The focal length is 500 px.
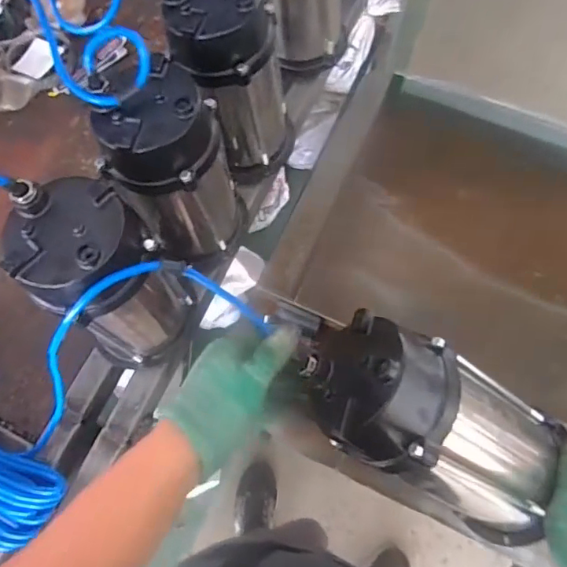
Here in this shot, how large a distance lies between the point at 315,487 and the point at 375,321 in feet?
3.16

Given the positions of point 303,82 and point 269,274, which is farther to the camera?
point 303,82

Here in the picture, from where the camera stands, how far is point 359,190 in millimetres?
861

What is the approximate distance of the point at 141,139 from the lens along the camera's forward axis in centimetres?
46.0

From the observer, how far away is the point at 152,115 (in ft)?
1.53

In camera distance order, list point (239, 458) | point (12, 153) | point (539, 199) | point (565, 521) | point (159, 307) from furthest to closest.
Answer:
point (239, 458)
point (539, 199)
point (12, 153)
point (159, 307)
point (565, 521)

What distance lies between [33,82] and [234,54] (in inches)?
16.04

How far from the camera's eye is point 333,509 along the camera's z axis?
4.185ft

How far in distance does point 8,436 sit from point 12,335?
0.12m

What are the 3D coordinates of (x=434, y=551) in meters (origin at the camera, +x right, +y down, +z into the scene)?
(0.364, 0.648, 1.249)

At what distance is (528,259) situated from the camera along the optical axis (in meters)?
0.86

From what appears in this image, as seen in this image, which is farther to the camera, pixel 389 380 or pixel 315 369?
pixel 315 369

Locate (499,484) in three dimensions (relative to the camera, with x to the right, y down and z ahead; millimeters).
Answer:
(200, 185, 477)

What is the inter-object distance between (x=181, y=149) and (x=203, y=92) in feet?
0.47

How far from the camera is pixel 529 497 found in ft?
1.54

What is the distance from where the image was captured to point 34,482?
57.6 cm

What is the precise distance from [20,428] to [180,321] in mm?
236

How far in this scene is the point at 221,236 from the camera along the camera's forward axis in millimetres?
642

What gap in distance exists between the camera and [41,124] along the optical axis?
0.76 meters

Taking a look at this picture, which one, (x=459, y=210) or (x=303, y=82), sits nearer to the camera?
(x=303, y=82)

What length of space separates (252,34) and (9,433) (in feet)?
1.83

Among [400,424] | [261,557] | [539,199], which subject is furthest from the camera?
[539,199]

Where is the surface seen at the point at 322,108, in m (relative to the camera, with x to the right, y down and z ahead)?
(0.110, -0.504, 1.427)
